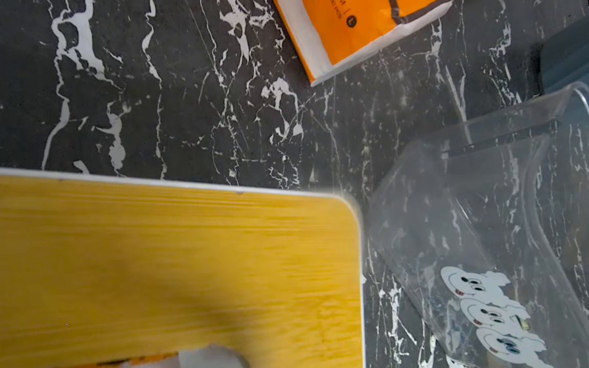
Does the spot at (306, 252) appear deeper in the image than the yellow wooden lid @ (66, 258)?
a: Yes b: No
a
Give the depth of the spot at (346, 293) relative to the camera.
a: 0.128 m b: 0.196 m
a
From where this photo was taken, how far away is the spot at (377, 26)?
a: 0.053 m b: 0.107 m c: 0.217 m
c
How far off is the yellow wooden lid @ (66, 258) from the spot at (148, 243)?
0.021 m
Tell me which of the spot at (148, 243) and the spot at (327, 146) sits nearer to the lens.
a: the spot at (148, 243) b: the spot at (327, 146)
a
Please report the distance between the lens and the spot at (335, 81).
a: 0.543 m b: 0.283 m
b
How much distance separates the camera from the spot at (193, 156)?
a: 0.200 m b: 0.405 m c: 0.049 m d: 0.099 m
a
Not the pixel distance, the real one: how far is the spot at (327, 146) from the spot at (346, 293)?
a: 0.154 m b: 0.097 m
a
